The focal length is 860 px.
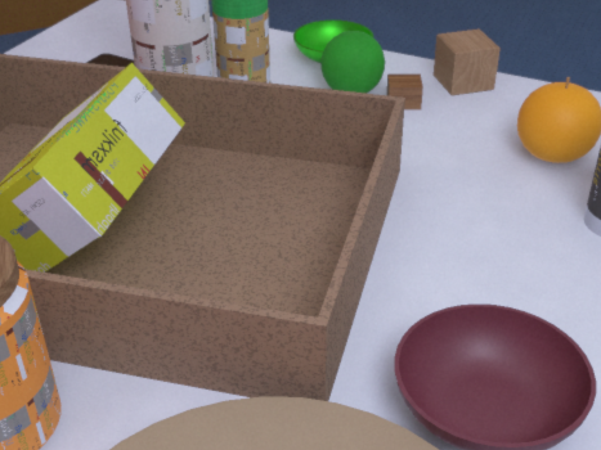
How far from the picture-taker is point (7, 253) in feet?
1.575

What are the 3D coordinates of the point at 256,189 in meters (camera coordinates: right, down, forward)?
(-0.039, -0.031, 0.760)

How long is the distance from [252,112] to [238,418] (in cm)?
34.1

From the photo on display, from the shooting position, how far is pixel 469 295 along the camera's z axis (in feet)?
2.118

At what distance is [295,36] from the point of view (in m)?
0.971

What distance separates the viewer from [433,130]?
0.848 m

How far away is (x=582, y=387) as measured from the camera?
20.93 inches

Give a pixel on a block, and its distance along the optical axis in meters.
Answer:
(466, 62), 0.886 meters

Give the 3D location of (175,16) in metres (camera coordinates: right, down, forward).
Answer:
(-0.112, -0.188, 0.778)

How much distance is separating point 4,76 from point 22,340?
1.400ft

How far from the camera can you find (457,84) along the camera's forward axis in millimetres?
899

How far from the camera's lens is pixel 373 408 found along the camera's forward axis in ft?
1.820

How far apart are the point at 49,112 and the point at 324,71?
278mm

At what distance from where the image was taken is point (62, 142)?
61.4 centimetres
